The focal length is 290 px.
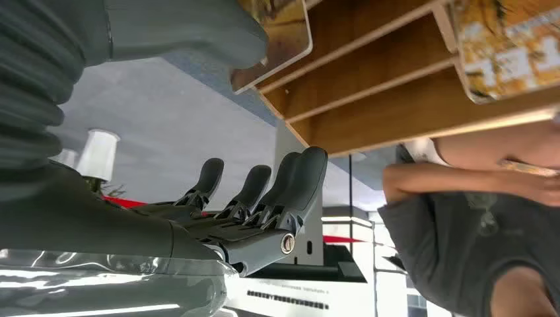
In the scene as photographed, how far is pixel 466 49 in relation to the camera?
0.107 meters

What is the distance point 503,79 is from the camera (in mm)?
100

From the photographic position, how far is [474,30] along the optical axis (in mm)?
106
